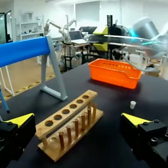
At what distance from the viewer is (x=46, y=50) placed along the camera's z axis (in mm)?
416

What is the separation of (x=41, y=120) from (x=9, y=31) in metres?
5.844

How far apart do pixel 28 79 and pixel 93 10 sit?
4.668 meters

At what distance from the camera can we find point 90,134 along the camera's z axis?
1.111 feet

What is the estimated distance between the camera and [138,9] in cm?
380.6

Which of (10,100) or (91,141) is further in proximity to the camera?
(10,100)

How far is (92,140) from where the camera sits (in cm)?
31.7

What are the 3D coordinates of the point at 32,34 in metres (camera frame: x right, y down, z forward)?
(-2.109, -1.998, 4.163)

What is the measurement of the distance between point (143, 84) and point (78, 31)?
225.4cm

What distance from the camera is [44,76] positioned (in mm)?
537

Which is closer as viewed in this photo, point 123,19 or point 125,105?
point 125,105

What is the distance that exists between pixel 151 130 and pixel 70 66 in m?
2.502

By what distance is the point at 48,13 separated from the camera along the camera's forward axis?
4.539 meters

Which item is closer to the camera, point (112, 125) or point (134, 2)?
point (112, 125)

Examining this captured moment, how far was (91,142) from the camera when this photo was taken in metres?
0.312

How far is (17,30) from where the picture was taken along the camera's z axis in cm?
380.3

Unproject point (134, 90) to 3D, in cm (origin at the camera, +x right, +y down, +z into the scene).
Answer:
(25.5, 3.9, 56.2)
